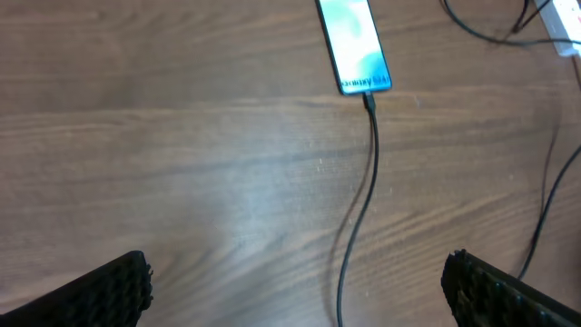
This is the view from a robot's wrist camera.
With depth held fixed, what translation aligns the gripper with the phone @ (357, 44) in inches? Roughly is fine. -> 3 inches right / 2 inches up
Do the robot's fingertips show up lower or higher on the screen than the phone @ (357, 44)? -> lower
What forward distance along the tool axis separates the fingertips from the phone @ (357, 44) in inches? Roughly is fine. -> ~14 inches
